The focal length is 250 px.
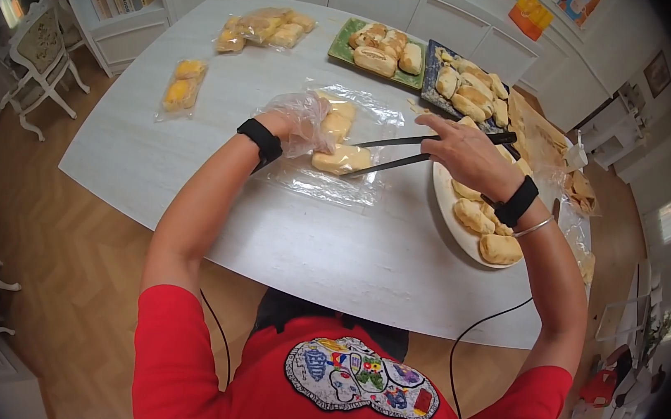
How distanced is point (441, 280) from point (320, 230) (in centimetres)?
23.5

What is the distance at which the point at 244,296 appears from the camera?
3.225 ft

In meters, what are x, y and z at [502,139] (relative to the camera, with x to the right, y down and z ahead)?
(0.226, -0.092, 0.278)

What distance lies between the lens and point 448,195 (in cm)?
44.4

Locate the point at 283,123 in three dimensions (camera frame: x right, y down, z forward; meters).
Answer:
(-0.065, -0.109, 0.302)

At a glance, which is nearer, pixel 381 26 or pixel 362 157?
pixel 362 157

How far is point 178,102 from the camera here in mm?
396

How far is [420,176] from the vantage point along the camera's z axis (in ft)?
1.51

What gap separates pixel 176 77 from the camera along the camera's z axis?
40.9 centimetres

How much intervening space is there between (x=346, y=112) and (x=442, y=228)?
0.914 ft

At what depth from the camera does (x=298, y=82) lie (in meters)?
0.47

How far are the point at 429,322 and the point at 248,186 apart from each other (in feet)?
1.25

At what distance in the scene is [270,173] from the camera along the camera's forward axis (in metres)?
0.40

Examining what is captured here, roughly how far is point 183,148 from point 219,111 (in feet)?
0.33

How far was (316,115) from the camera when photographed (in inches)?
13.88

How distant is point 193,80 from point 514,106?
34.83 inches

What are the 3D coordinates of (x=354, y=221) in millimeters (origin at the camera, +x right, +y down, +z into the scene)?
(31, 20, 415)

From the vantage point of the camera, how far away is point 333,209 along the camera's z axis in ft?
1.35

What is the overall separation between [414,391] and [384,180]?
339 millimetres
